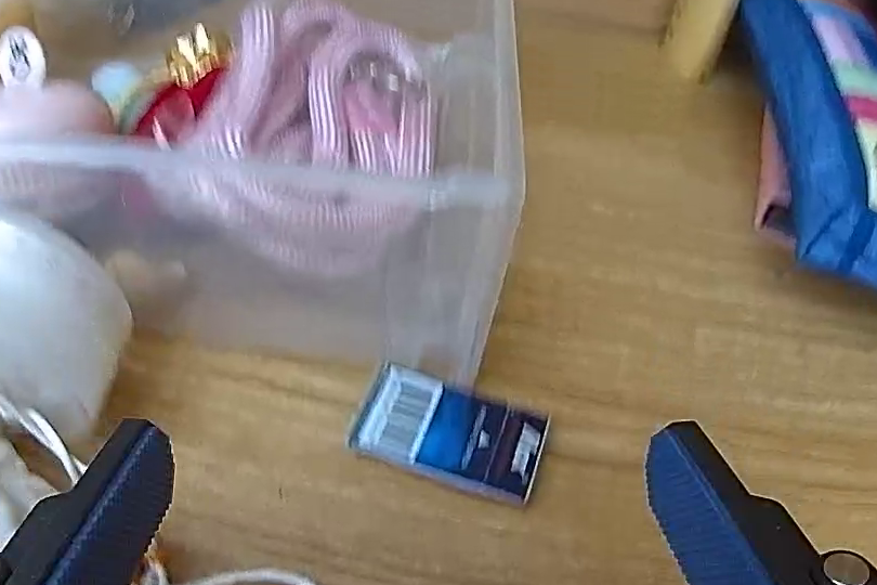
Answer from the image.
<question>In the picture, does the path from the blue pouch at pixel [873, 176] to the white round jar at pixel [7, 295] go down or up?</question>
<answer>down</answer>
<question>Imagine someone sliding the blue pouch at pixel [873, 176] over to the white round jar at pixel [7, 295]. Right or left, in the image?</question>
<answer>left</answer>
<question>In camera terms, the target is the white round jar at pixel [7, 295]: what left/right, up/down and forward/back move should the blue packet at pixel [450, 436] make to get there?</question>
<answer>left 0.101 m, then up 0.037 m, then back 0.034 m</answer>
